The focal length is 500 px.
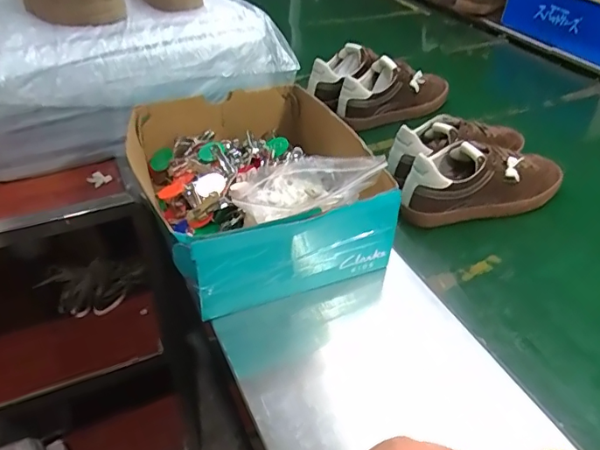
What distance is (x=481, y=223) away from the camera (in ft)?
2.302

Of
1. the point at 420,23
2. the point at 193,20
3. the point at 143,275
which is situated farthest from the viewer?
the point at 420,23

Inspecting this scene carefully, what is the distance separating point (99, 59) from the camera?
634 mm

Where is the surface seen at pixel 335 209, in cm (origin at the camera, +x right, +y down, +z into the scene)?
(3.5, -1.5, 48.5)

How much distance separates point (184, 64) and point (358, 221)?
1.111 ft

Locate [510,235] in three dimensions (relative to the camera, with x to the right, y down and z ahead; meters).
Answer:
(0.294, 0.015, 0.696)

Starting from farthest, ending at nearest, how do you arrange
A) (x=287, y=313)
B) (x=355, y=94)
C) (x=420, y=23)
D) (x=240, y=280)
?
(x=420, y=23), (x=355, y=94), (x=287, y=313), (x=240, y=280)

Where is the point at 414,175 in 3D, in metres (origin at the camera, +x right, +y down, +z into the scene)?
(0.151, -0.065, 0.657)

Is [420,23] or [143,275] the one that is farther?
[420,23]

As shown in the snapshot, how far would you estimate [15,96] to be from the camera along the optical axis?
0.619 m

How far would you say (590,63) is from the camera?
3.656 feet

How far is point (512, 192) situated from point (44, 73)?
2.057ft

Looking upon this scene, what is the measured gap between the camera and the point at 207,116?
0.691 meters

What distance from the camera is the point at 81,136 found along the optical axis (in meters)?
0.694

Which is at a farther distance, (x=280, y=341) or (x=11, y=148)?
(x=11, y=148)

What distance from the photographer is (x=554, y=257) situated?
67.0 cm

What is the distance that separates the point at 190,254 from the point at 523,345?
36.4cm

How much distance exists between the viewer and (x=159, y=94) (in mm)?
677

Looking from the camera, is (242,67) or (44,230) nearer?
(44,230)

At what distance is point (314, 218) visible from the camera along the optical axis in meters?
0.479

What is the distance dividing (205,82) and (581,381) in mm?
578

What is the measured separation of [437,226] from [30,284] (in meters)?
0.787

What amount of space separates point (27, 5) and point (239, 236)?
22.02 inches
